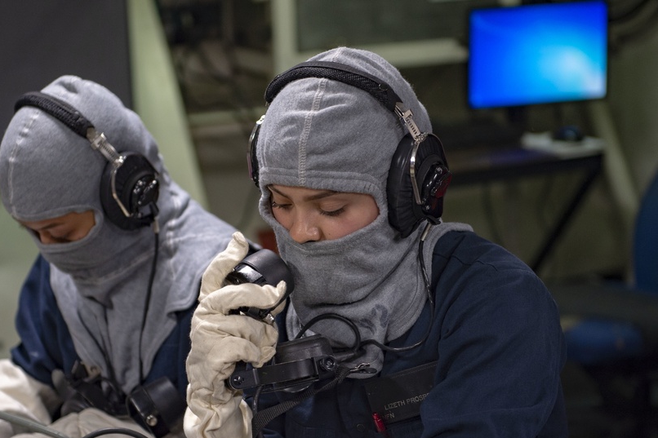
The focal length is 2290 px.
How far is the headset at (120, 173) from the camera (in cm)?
261.1
